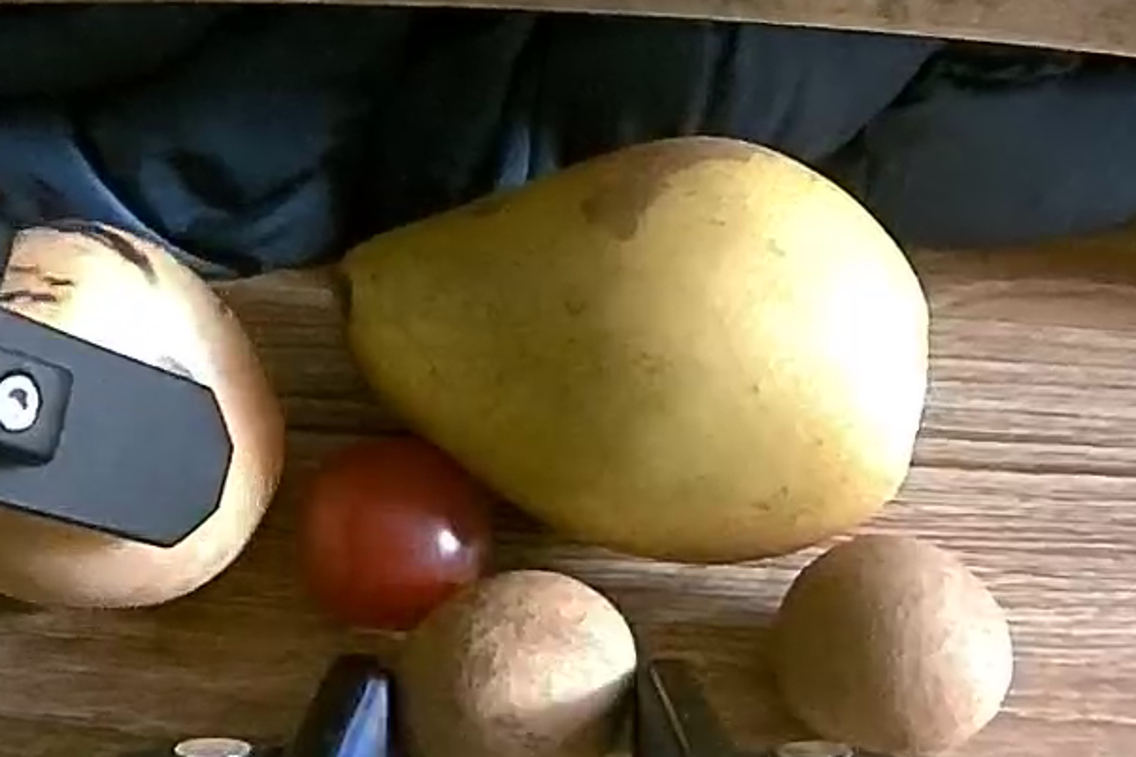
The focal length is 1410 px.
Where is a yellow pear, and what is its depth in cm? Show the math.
Position in the image: (668, 346)
Endpoints: (434, 441), (917, 280)
Apparent size = sqrt((917 - 434)**2 + (441 - 280)**2) = 509 px
Actual size ~ 6.2 cm
Depth = focal length * actual size / apparent size = 1410 * 6.2 / 509 = 17.2 cm
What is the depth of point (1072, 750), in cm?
17.0
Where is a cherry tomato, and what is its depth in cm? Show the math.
Position in the image: (397, 525)
Endpoints: (396, 438), (396, 629)
Apparent size = 629 - 438 = 191 px
Actual size ~ 2.4 cm
Depth = focal length * actual size / apparent size = 1410 * 2.4 / 191 = 17.7 cm
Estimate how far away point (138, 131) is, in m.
0.210
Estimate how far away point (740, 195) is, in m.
0.161
